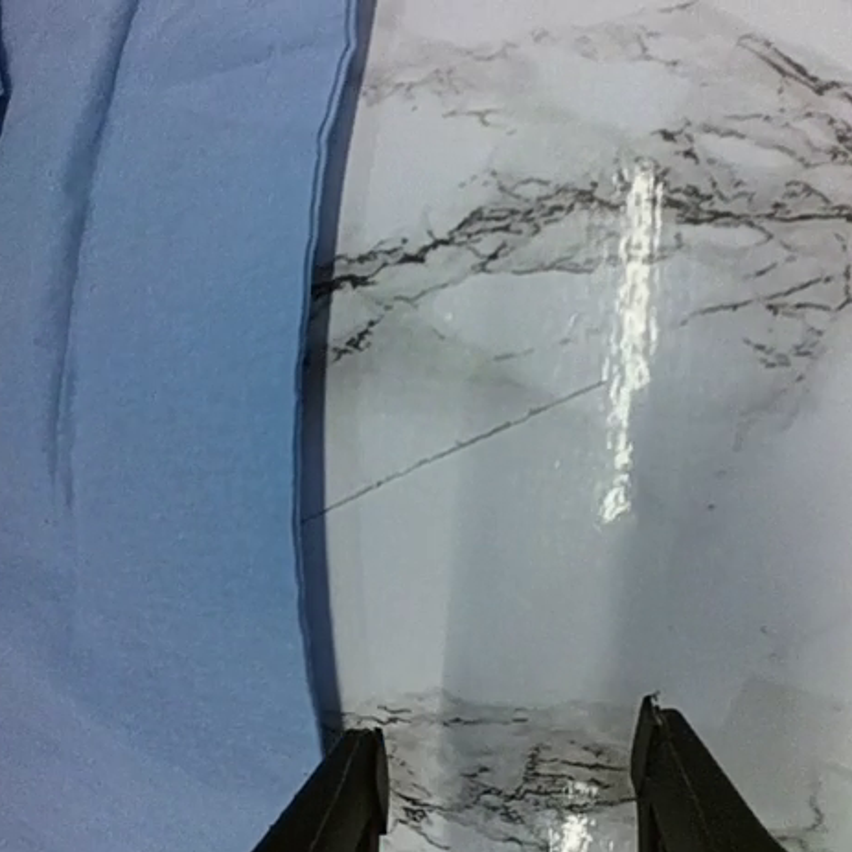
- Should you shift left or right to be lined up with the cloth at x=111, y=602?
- Left.
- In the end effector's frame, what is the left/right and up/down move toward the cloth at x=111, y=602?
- Left: 108 millimeters and down: 22 millimeters.
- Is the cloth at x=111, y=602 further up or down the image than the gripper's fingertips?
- Up.
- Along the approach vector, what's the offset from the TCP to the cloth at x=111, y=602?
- 57 millimeters.
